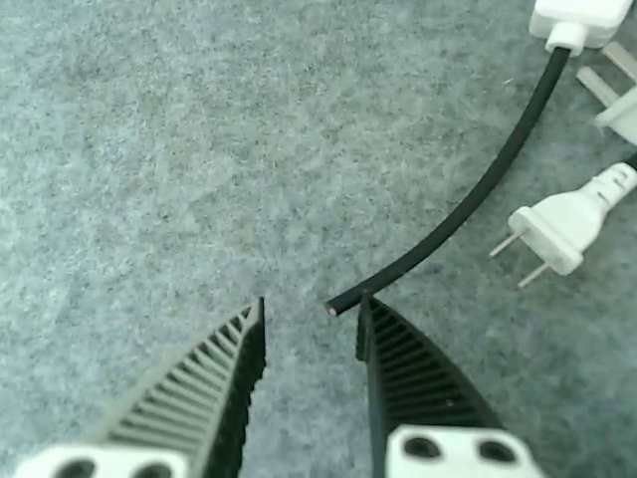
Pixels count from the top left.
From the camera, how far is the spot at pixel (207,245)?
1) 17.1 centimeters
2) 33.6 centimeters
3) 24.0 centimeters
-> 1) 17.1 centimeters
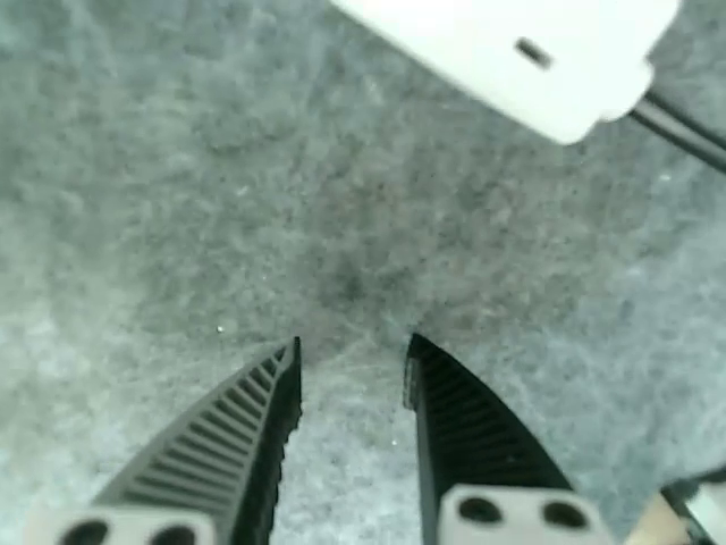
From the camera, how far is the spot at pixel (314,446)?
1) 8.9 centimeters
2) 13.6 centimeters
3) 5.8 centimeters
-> 2) 13.6 centimeters
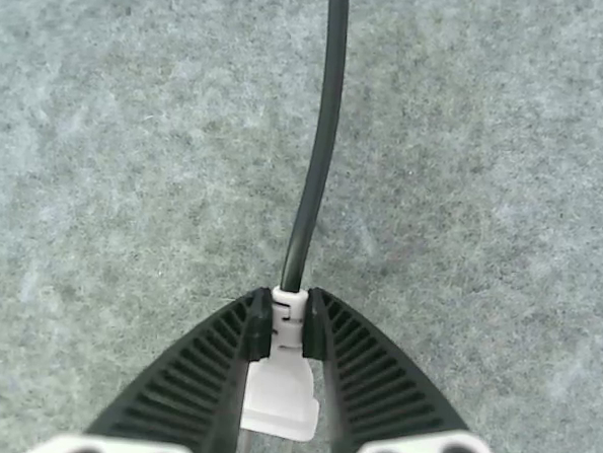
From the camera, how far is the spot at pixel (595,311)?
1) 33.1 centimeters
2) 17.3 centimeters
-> 2) 17.3 centimeters
